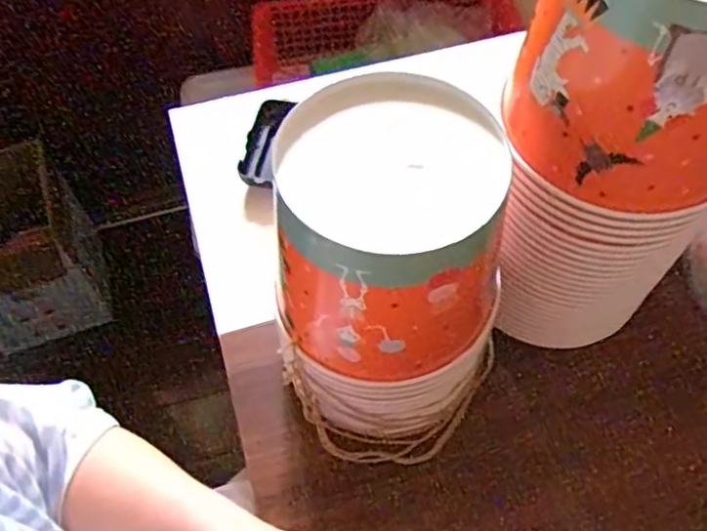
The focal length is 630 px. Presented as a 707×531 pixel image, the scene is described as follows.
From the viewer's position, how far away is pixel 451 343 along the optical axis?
1.319ft

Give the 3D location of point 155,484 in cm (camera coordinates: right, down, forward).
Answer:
(-11.4, 12.6, 36.4)

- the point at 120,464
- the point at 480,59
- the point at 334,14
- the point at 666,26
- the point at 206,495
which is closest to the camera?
the point at 666,26

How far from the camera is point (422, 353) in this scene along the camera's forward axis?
0.396m

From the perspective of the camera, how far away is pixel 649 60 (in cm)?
30.7

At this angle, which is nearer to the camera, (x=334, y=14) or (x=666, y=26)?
(x=666, y=26)

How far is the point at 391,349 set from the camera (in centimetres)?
39.0

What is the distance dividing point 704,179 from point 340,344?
0.235 m

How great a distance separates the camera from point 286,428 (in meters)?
0.504

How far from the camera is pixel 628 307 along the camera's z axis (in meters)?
0.523

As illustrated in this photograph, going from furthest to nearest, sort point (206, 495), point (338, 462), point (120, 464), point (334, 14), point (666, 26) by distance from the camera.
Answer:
point (334, 14) → point (338, 462) → point (120, 464) → point (206, 495) → point (666, 26)

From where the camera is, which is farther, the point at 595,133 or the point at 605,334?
the point at 605,334

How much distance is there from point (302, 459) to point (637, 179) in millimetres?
316

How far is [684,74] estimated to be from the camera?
306 mm

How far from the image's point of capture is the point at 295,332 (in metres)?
0.425

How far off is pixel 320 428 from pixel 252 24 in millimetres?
851

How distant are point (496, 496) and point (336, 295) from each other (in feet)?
0.771

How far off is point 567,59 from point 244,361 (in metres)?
0.348

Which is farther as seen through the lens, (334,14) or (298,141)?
(334,14)

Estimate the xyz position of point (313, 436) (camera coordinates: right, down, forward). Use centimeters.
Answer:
(-3.1, 13.5, 50.0)

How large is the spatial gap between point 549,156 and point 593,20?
86mm

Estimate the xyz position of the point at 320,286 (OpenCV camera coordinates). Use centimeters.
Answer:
(-1.8, 1.2, 35.8)

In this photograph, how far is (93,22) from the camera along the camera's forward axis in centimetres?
70.7
